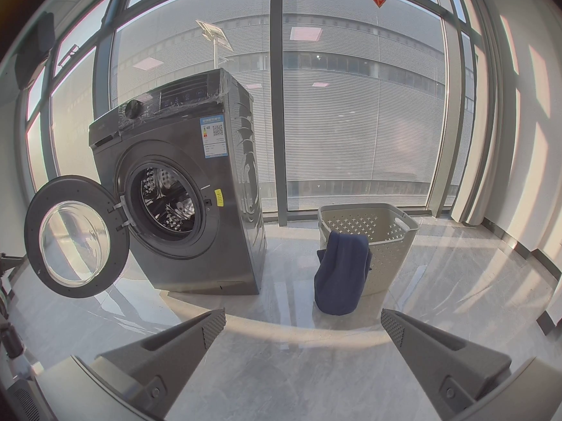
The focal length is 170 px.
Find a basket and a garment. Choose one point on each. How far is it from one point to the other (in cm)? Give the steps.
Basket: pixel (389, 229), depth ≈ 75.7 cm
Garment: pixel (340, 277), depth ≈ 53.8 cm
Offset in the image plane ≈ 34.2 cm
Depth offset = 75.7 - 53.8 = 21.9 cm
Straight-line distance = sqrt(offset in the image plane^2 + depth offset^2) = sqrt(34.2^2 + 21.9^2) = 40.6 cm
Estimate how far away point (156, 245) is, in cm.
55.2
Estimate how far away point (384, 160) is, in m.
1.252
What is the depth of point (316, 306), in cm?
68.0
